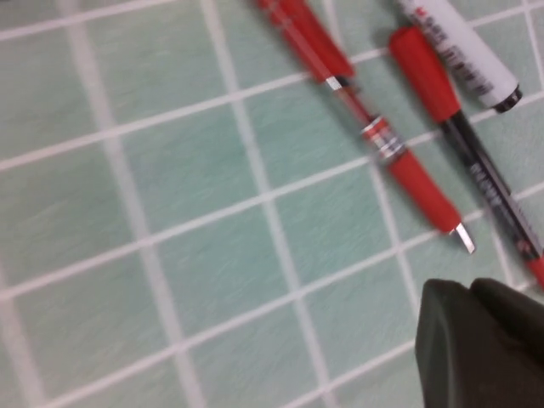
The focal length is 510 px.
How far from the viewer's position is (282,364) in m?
0.205

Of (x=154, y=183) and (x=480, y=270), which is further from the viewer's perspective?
(x=480, y=270)

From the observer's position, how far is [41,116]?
0.599 ft

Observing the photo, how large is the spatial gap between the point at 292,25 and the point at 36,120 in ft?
0.334

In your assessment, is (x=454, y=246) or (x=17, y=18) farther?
(x=454, y=246)

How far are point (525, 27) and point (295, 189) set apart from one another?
13.9 cm

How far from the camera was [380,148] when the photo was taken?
0.213 metres

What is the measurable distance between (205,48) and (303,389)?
14.1 cm

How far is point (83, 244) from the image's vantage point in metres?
0.185

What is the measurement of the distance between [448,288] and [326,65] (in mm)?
125

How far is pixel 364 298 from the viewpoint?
216 mm

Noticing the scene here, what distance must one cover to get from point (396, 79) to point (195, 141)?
0.092 m

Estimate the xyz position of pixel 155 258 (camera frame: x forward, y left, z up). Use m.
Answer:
(0.192, 0.041, -0.018)

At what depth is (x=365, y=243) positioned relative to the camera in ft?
0.714

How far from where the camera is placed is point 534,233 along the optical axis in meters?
0.234

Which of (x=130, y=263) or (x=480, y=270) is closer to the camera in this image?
(x=130, y=263)

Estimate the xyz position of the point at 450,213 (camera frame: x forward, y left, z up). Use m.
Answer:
(0.220, -0.078, -0.001)

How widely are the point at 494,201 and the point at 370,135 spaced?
0.219ft

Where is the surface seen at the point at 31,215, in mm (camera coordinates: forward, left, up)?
(180, 81, -2)

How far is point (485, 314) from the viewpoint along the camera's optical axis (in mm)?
95

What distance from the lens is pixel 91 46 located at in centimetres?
18.9
